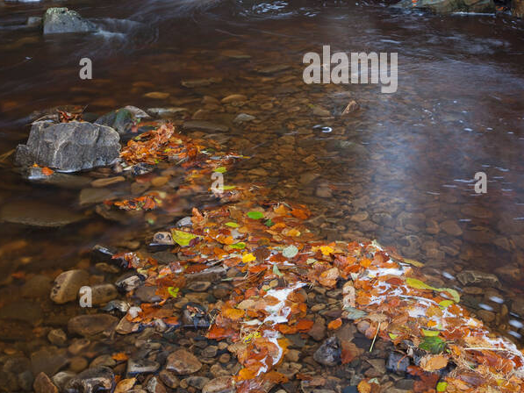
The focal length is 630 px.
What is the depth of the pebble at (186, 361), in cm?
271.7
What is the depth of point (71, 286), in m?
3.234
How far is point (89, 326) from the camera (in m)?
2.982
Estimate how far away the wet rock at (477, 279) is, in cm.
343.8
